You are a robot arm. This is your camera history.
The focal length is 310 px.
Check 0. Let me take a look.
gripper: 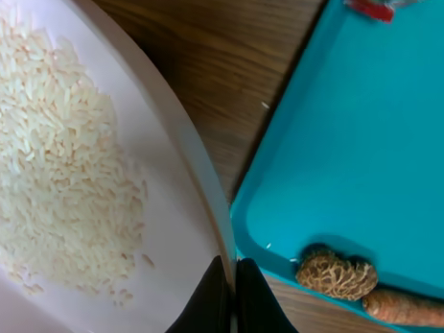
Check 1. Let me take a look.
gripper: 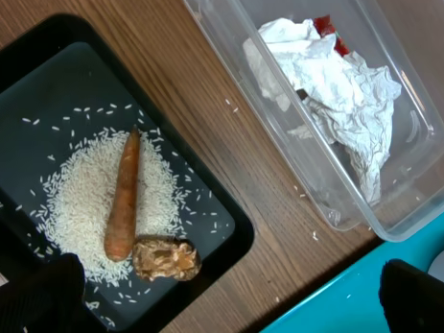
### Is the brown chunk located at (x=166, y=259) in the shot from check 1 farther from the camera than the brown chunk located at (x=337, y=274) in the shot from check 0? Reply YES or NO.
YES

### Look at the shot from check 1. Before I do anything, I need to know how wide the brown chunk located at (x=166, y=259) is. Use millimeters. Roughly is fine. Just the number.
37

